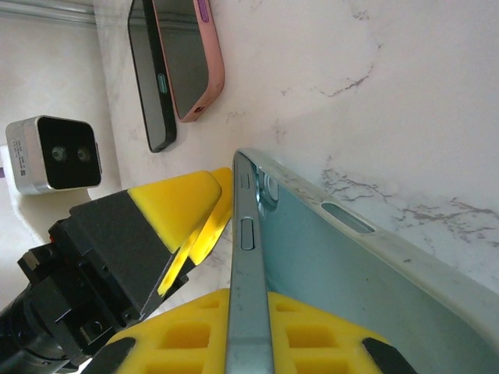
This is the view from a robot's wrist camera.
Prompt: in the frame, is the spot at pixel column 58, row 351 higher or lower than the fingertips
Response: Lower

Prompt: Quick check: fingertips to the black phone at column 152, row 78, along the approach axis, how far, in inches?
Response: Approx. 9 inches

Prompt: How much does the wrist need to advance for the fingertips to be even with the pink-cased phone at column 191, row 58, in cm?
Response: Approx. 15 centimeters

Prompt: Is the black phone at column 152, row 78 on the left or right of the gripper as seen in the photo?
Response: Left

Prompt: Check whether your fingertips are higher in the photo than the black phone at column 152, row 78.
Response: No

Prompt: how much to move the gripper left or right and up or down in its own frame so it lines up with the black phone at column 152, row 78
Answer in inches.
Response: 4 inches left / 2 inches up

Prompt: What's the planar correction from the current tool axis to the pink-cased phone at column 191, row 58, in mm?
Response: 41 millimeters left / 66 millimeters up

